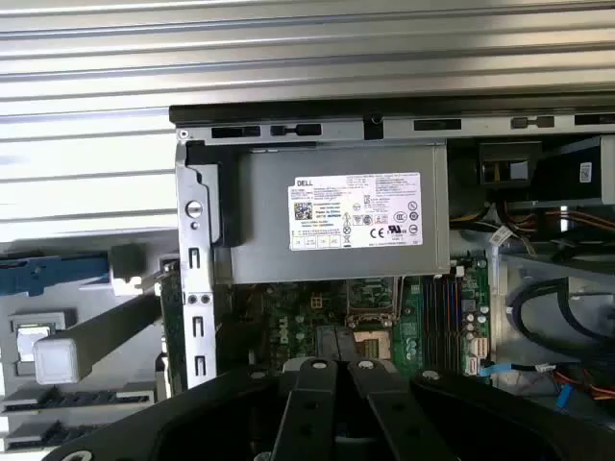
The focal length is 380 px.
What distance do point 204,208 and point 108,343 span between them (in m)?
0.156

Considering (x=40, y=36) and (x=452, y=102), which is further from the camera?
(x=40, y=36)

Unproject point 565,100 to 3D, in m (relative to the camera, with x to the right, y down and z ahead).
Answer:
(0.143, -0.075, 0.209)

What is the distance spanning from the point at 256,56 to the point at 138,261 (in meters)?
0.233

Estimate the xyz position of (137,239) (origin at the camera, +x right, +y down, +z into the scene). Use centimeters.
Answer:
(-16.9, 0.5, 37.6)

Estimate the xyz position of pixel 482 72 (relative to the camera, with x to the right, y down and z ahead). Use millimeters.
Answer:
(173, -161, 372)

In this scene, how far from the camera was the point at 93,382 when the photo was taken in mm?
376

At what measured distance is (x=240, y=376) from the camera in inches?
4.30

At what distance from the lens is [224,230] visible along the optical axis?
0.689ft

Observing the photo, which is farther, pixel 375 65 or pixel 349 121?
pixel 375 65

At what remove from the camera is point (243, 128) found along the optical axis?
0.210 m

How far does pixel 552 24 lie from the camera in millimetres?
371

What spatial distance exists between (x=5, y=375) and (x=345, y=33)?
18.86 inches

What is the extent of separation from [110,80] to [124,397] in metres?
0.310

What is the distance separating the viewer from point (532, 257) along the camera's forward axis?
32.7cm

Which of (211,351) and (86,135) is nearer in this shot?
(211,351)

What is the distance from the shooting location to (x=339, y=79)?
372mm

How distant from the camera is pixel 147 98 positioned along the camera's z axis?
372mm

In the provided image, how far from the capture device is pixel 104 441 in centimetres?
7.9

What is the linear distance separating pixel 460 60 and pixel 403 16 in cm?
7.1

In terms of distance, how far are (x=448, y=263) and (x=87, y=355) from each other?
0.239 meters
